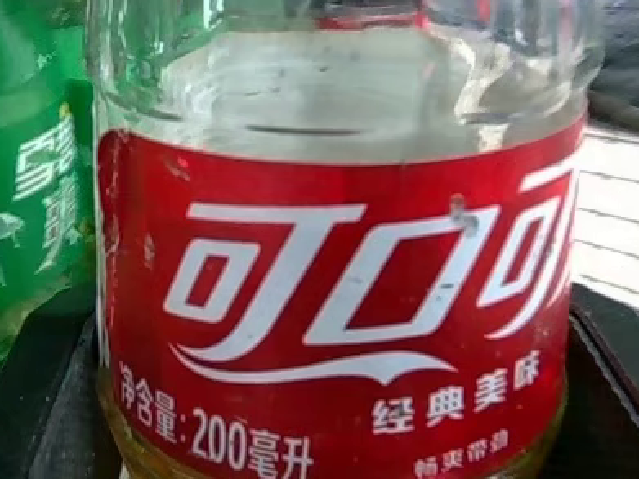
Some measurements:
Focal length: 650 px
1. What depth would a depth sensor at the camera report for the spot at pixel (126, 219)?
62 millimeters
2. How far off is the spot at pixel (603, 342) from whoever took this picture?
72 millimeters
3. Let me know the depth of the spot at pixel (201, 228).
57 millimeters
